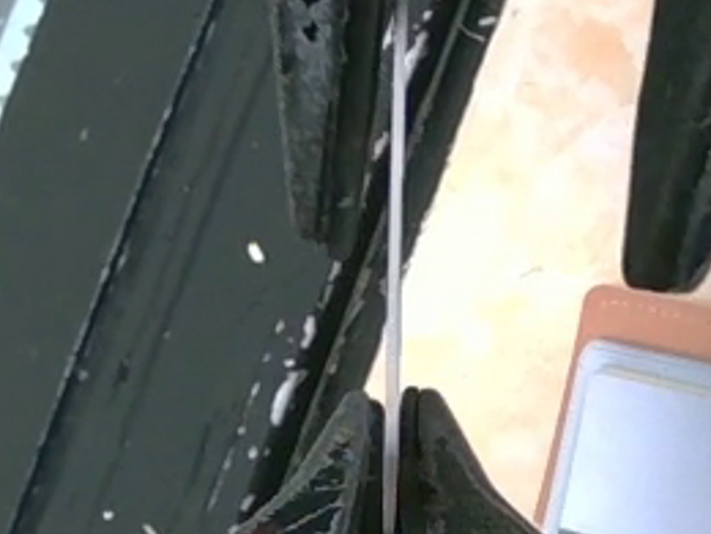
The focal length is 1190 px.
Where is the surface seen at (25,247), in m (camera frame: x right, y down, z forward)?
(-0.092, -0.005, 0.338)

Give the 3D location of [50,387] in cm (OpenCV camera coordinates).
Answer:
(-8.3, 3.3, 32.8)

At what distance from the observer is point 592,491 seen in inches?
10.29

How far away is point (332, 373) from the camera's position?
0.30m

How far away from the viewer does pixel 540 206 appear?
29.0 centimetres

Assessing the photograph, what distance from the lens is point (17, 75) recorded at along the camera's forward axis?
1.145 ft

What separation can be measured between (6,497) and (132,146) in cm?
10.1

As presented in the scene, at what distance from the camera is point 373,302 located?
303 millimetres

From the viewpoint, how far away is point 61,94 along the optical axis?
0.34 meters

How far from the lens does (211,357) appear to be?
1.036ft

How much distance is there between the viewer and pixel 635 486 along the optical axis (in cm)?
25.8

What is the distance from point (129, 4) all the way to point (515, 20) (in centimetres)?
11.2

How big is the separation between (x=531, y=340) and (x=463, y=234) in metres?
0.03

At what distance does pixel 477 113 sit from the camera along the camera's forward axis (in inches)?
11.84

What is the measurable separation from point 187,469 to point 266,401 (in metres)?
0.03

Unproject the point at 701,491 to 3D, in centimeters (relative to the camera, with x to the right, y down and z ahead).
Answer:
(7.5, 4.9, 25.2)
